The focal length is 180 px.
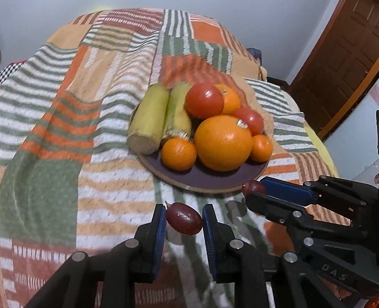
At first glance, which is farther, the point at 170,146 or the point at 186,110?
the point at 186,110

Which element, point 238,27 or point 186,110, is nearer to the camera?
point 186,110

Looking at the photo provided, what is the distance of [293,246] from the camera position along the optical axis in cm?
9.0

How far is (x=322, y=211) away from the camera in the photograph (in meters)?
0.21

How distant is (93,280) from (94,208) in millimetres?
103

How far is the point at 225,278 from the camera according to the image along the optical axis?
63mm

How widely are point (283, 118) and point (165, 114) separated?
0.24m

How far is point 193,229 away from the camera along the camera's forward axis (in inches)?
4.32

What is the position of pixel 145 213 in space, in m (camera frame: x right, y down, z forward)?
(-0.041, 0.057, 0.160)

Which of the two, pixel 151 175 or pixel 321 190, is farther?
pixel 151 175

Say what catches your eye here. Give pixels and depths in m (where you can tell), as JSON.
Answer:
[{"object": "dark purple plate", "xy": [202, 179], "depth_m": 0.195}, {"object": "patchwork striped cloth", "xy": [45, 139], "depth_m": 0.165}, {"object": "dark red grape", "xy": [184, 222], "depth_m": 0.109}, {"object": "brown door", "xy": [342, 52]}]

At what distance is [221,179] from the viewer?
20.1 centimetres

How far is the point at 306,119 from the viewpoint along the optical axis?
177.3cm

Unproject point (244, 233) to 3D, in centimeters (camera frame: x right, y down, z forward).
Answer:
(5.9, 8.2, 16.7)

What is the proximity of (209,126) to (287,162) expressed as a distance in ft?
0.50

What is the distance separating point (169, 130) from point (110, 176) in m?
0.08

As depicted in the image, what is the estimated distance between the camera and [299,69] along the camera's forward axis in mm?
1722

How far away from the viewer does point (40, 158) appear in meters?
0.15
